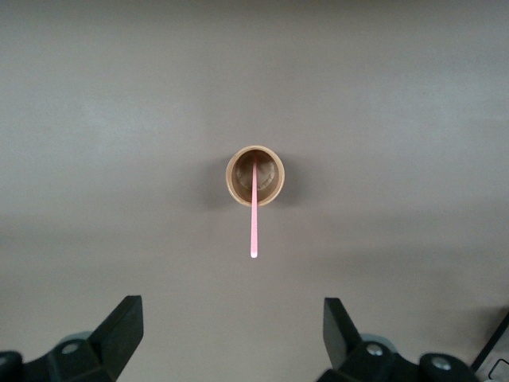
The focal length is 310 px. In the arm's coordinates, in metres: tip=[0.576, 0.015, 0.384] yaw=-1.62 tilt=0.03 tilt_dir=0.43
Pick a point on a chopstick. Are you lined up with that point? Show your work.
Chopstick: at (254, 211)
Going straight down, the gripper lands at: (251, 207)
Gap right in the picture ≈ 0.007 m
Gap up in the picture ≈ 0.012 m
Picture right, in the arm's axes = (cos(yaw), sin(yaw)) = (cos(-1.62), sin(-1.62)) = (-0.049, -0.999)
Picture up, in the arm's axes = (-sin(yaw), cos(yaw)) = (0.999, -0.049)
Move = gap right * picture right + gap up * picture up = 0.007 * (-0.049, -0.999) + 0.012 * (0.999, -0.049) = (0.012, -0.008) m
Target = tip + move = (0.576, 0.015) + (0.012, -0.008) = (0.588, 0.007) m
Length of the move = sqrt(0.012^2 + (-0.008)^2) = 0.014 m
Lined up (within 0.02 m)? 0.014 < 0.02, so yes
